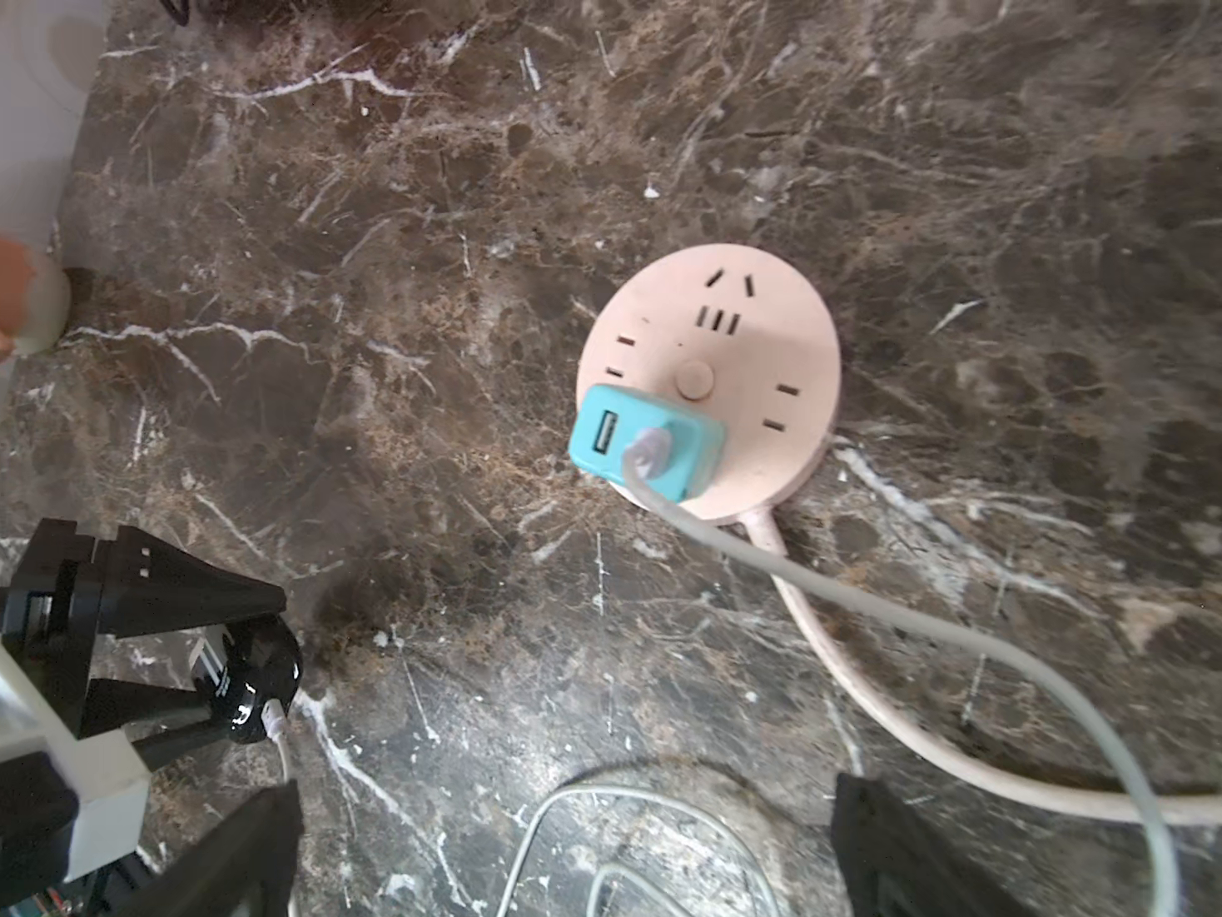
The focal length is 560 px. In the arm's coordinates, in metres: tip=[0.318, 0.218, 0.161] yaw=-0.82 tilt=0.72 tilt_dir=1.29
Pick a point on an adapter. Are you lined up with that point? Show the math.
Adapter: at (687, 441)
Going straight down, the gripper lands at: (721, 681)
Error right in the image: about 0.006 m, ignoring height (the point only appears left of the landing spot because of the viewpoint)
Error up in the image: about 0.075 m
Image right, in the arm's axes = (cos(yaw), sin(yaw)) = (cos(-0.82), sin(-0.82)) = (0.682, -0.731)
Image up, in the arm's axes = (-sin(yaw), cos(yaw)) = (0.731, 0.682)
Move = error right * image right + error up * image up = 0.006 * (0.682, -0.731) + 0.075 * (0.731, 0.682) = (0.059, 0.047) m
Goal = tip + move = (0.318, 0.218) + (0.059, 0.047) = (0.377, 0.265) m
Length of the move = sqrt(0.059^2 + 0.047^2) = 0.075 m
Lined up (within 0.02 m)? 0.075 >= 0.02, so no
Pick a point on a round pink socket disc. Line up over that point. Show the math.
Round pink socket disc: at (748, 346)
Going straight down, the gripper lands at: (721, 681)
Error right in the image: about 0.019 m
Error up in the image: about 0.118 m
Image right, in the arm's axes = (cos(yaw), sin(yaw)) = (cos(-0.82), sin(-0.82)) = (0.682, -0.731)
Image up, in the arm's axes = (-sin(yaw), cos(yaw)) = (0.731, 0.682)
Move = error right * image right + error up * image up = 0.019 * (0.682, -0.731) + 0.118 * (0.731, 0.682) = (0.099, 0.067) m
Goal = tip + move = (0.318, 0.218) + (0.099, 0.067) = (0.417, 0.285) m
Length of the move = sqrt(0.099^2 + 0.067^2) = 0.120 m
Already lined up (within 0.02 m)? 0.120 >= 0.02, so no
